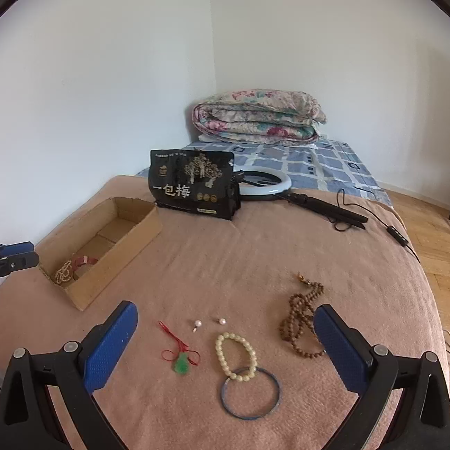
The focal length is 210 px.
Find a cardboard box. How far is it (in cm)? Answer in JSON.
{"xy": [139, 228], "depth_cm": 37.9}
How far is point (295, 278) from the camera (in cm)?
33.2
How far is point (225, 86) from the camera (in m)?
1.321
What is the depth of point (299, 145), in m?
1.047
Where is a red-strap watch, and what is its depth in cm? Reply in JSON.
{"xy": [85, 261], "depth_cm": 30.0}
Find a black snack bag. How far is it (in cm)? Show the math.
Position in the image: (192, 181)
Edges: (192, 213), (197, 149)
Apparent size = sqrt((197 - 192)^2 + (213 - 149)^2) = 64 px
Real size ≈ 15.0 cm
Distance = focal length * real size / apparent size = 210 * 15.0 / 64 = 49.2 cm
